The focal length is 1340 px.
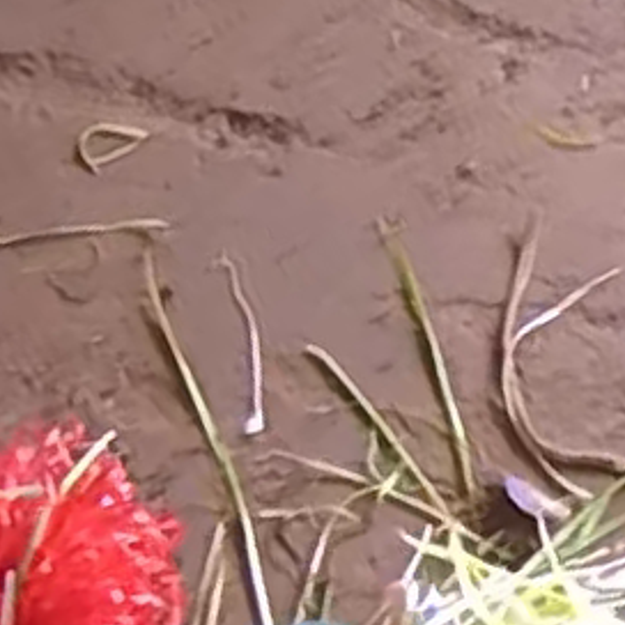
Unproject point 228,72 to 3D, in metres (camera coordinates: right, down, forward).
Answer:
(-0.075, -0.216, 1.212)

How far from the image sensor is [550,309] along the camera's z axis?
3.522 feet

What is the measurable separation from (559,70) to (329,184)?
26.5 centimetres

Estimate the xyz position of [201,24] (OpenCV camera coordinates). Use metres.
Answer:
(-0.102, -0.265, 1.239)

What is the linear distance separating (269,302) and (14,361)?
0.197 meters

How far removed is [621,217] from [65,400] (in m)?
0.483

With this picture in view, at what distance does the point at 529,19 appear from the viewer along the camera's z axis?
50.81 inches

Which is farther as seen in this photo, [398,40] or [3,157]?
[398,40]

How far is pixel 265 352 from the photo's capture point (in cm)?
102.6

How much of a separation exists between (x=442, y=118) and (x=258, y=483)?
41.5cm

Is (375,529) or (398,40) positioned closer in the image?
(375,529)

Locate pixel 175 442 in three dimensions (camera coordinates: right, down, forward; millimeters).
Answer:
(-98, 94, 978)

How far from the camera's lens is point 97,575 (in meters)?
0.813

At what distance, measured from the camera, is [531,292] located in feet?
3.526

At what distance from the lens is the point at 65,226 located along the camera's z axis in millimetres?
1087

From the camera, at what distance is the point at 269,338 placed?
3.392 feet

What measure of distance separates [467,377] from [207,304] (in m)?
0.210

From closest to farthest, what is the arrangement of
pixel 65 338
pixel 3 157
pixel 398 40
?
pixel 65 338, pixel 3 157, pixel 398 40

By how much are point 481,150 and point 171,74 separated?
0.286 m

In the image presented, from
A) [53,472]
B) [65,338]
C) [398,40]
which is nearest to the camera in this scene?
[53,472]

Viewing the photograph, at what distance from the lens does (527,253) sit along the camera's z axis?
1.096 metres

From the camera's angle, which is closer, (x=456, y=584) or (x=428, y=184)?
(x=456, y=584)

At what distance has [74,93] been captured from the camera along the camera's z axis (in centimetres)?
119.5
